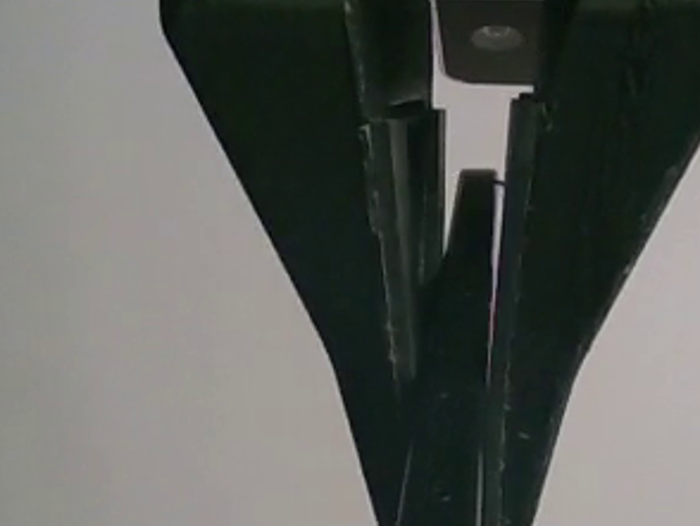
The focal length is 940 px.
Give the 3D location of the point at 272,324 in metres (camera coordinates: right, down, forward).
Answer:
(-0.048, 0.040, 0.591)

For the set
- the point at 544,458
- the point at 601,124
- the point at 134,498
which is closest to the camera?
the point at 601,124

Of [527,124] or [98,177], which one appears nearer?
[527,124]

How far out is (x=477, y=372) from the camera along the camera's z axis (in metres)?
0.115

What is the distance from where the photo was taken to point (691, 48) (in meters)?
0.085

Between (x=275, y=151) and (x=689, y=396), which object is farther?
(x=689, y=396)

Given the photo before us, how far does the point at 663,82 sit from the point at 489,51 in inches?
4.25

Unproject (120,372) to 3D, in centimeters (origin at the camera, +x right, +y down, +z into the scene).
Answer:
(-14.2, 6.8, 58.2)

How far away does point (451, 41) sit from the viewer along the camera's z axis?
0.628ft

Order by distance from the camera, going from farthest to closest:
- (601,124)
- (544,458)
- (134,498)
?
(134,498) > (544,458) > (601,124)

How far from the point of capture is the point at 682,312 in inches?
23.52

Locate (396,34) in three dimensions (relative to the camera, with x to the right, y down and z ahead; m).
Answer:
(0.006, -0.027, 0.112)

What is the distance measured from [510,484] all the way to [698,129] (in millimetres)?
50

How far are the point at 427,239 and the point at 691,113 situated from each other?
0.048 m

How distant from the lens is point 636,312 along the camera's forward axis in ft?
1.948

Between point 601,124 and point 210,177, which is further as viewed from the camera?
point 210,177

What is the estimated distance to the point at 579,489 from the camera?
22.72 inches

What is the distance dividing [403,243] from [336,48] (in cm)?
2.4

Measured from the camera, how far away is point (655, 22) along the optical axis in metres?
0.084

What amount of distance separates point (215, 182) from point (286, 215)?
0.511 m

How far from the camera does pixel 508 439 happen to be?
0.361ft

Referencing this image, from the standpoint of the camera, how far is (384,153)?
0.097 meters

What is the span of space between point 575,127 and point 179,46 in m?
0.039
